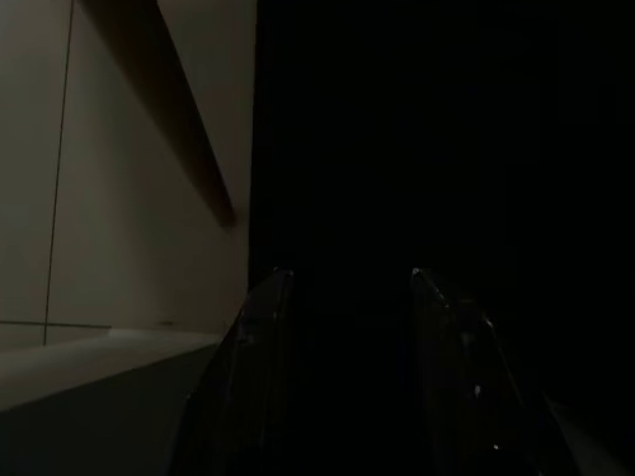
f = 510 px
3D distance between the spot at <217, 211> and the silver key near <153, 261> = can't see any silver key
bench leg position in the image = <144, 75>
